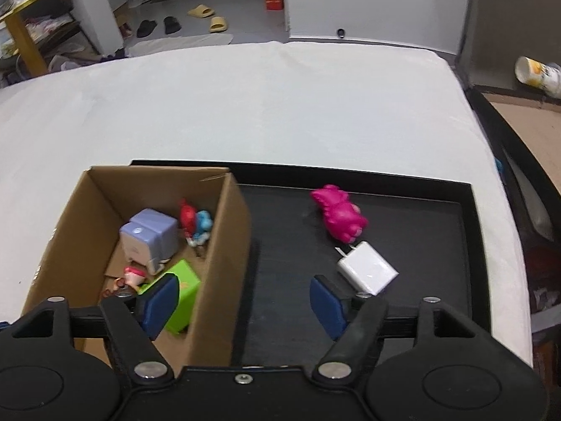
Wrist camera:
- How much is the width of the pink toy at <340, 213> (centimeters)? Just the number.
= 3.5
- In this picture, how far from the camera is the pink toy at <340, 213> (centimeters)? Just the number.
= 28.9
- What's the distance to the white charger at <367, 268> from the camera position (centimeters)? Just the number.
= 26.9
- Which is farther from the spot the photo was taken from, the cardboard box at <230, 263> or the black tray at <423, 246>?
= black tray
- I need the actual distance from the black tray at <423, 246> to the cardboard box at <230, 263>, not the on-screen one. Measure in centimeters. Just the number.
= 20.4
